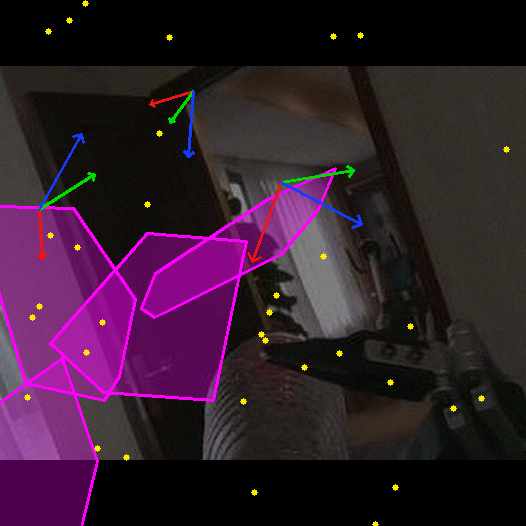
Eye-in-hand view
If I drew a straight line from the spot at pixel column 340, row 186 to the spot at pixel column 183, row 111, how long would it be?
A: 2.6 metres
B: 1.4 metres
A: 2.6 metres
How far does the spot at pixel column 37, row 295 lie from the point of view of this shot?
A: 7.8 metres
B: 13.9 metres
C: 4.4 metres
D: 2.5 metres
D: 2.5 metres
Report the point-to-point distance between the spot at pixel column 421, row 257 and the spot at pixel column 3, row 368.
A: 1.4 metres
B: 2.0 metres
B: 2.0 metres
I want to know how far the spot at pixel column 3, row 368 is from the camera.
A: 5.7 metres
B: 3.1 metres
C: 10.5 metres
B: 3.1 metres
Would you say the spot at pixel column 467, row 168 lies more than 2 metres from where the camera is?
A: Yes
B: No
A: Yes
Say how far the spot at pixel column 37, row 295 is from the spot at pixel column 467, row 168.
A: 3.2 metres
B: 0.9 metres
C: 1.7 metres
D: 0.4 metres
C: 1.7 metres
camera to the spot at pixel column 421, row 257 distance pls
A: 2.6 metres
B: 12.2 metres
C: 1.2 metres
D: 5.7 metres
A: 2.6 metres
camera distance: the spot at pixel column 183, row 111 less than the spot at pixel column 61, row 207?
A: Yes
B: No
B: No
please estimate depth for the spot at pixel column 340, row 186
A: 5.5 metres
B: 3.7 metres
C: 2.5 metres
A: 5.5 metres
